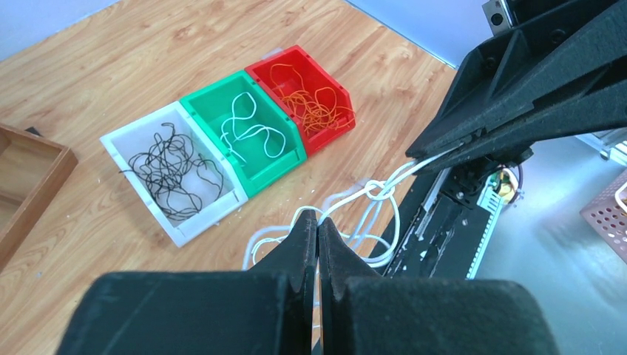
sensor-to-point 478,92 distance (centimetres): 14.9
sensor-to-point 344,254 distance (centimetres): 9.5
sensor-to-point 461,37 distance (centimetres): 78.2
sensor-to-point 202,21 distance (centimetres): 67.2
